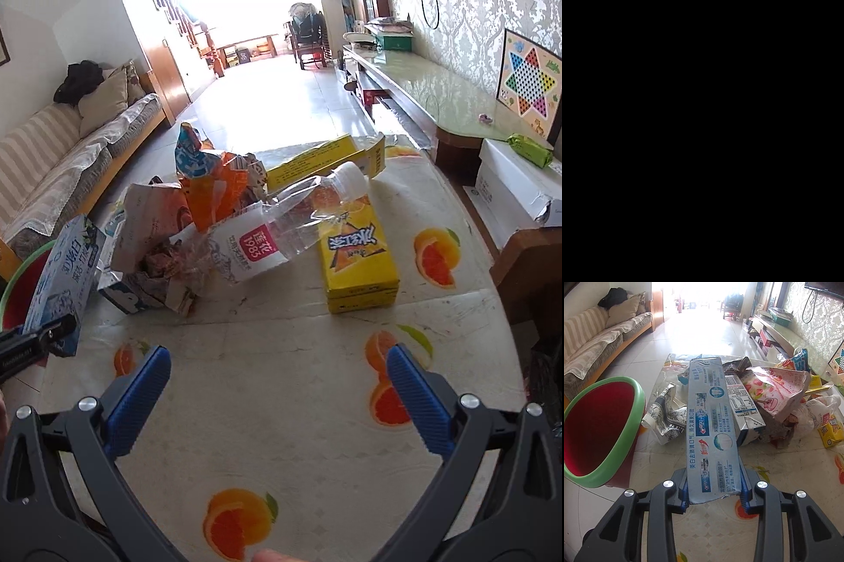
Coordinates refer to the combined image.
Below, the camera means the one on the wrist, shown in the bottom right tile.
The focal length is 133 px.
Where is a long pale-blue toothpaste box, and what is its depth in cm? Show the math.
Location: (711, 428)
Edges: (686, 432), (734, 428)
Size in pixels = sqrt((734 - 686)**2 + (432 - 428)**2) = 48 px
True size ~ 3.7 cm
Depth = focal length * true size / size in pixels = 133 * 3.7 / 48 = 10.3 cm
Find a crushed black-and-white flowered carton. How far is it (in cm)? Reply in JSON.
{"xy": [666, 420], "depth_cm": 18.2}
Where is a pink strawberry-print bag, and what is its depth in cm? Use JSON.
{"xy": [776, 389], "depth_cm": 16.0}
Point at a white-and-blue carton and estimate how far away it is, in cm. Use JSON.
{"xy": [743, 411], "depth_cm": 17.4}
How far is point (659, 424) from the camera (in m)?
0.162
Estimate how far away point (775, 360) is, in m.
0.935
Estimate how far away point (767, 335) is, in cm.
103.7
